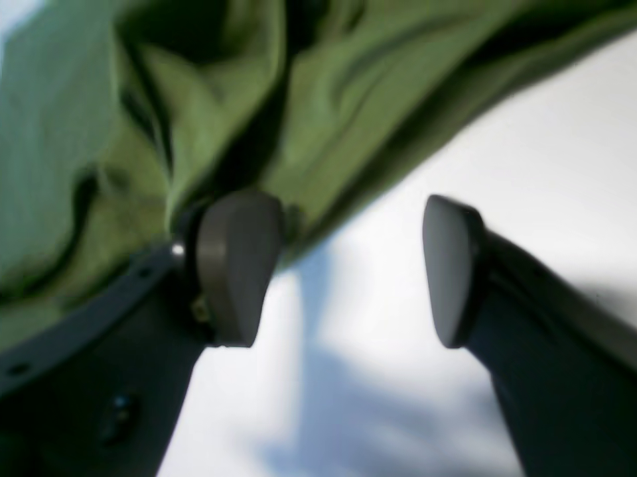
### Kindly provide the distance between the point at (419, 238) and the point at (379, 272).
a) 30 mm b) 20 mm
b

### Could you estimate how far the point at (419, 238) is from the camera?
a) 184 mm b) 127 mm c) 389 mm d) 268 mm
b

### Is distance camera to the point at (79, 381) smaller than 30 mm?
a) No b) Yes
a

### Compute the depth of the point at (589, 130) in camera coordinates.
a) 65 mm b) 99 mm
b

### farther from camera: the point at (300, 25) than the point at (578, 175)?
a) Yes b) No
a

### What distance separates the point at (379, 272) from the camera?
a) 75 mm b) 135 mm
b

